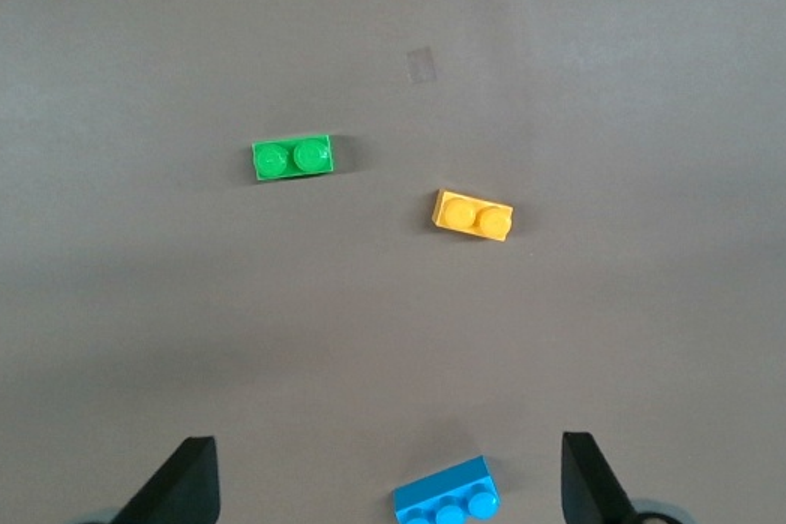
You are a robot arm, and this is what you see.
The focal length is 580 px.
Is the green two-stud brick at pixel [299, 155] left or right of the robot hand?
left

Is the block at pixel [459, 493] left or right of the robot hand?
right

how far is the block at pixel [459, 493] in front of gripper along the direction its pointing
34.7 cm

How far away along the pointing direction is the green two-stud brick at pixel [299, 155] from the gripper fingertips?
31.1 cm

